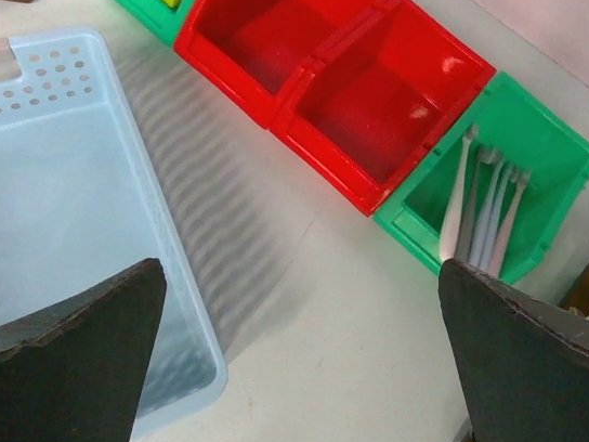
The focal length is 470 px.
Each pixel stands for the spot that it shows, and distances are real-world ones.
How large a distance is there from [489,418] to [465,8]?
0.586 m

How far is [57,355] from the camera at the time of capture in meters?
0.086

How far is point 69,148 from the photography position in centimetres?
40.2

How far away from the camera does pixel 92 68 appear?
38.4cm

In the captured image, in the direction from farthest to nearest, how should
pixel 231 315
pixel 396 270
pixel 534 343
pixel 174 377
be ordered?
1. pixel 396 270
2. pixel 231 315
3. pixel 174 377
4. pixel 534 343

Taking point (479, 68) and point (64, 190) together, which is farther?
point (479, 68)

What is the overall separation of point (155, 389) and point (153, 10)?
13.22 inches

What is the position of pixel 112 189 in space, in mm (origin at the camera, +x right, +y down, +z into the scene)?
(-154, -27, 395)

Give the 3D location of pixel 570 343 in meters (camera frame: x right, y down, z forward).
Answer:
(0.047, 0.021, 0.079)

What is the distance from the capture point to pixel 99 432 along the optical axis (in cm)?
10.3

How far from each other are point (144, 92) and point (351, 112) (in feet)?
0.657

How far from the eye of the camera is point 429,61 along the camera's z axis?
1.492 ft

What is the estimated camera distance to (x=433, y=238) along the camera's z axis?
0.384 metres

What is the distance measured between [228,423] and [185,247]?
0.142 meters

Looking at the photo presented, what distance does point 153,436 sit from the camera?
0.336 metres

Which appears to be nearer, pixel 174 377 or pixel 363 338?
pixel 174 377

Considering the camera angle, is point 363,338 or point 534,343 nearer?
point 534,343

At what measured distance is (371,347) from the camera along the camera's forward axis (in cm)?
38.8

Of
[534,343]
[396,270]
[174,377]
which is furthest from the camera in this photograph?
[396,270]

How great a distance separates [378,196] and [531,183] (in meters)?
0.176

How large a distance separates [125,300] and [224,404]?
264mm

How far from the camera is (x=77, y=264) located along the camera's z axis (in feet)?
1.207

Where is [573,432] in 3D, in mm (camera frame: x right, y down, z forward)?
(45, 34, 75)
